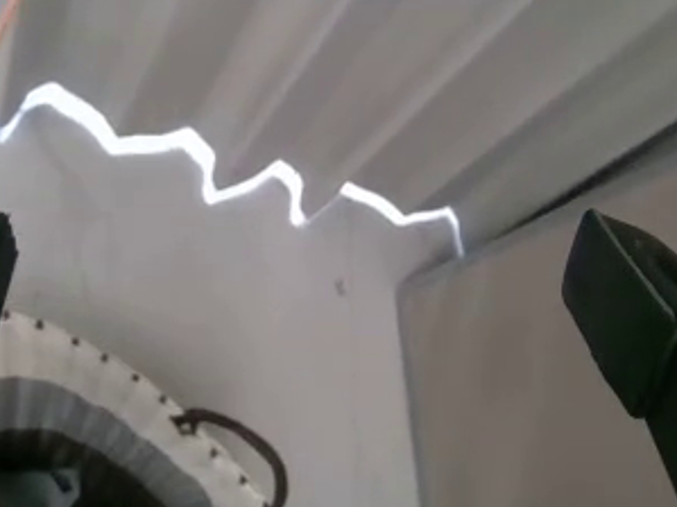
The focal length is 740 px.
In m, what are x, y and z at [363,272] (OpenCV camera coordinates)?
(0.045, 0.040, 1.524)

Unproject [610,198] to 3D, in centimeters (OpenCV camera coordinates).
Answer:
(42.5, -8.8, 123.0)

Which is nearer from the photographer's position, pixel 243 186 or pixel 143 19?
pixel 143 19

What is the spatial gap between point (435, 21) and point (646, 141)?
0.473 metres

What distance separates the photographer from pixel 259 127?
4.199ft

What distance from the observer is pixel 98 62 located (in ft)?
3.832

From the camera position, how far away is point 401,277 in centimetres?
157.2

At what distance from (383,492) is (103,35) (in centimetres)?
93.0

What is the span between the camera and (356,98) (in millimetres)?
1242

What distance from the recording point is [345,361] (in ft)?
4.661

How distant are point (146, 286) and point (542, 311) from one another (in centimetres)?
67.7

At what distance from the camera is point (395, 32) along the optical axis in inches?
43.85

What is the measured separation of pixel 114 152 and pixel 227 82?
271 mm

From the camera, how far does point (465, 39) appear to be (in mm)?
1126

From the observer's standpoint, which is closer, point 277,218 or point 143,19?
point 143,19

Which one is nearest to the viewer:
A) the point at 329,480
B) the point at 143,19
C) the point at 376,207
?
the point at 143,19

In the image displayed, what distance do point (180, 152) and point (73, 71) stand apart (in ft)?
0.917

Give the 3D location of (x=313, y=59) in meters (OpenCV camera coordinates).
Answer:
(-0.041, -0.296, 1.126)

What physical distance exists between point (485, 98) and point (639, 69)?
0.756 feet

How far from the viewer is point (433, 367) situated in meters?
1.446

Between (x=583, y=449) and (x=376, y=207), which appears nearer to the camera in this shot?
(x=583, y=449)

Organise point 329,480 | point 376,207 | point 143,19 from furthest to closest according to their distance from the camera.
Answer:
point 376,207 → point 329,480 → point 143,19

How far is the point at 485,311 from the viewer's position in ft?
4.529
